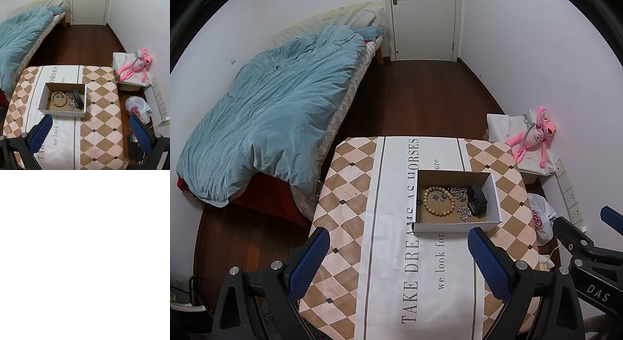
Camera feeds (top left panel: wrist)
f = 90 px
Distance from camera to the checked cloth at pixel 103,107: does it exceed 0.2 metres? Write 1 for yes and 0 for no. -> 1
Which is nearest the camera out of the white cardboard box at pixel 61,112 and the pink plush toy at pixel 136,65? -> The white cardboard box.
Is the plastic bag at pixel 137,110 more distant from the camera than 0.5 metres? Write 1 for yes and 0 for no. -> 1
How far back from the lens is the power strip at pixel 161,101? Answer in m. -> 0.563 metres.
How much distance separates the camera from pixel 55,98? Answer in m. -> 0.404 metres.
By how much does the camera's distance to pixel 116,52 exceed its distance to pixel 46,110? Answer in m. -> 1.049 metres.
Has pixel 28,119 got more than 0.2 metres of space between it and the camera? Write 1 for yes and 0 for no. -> 1
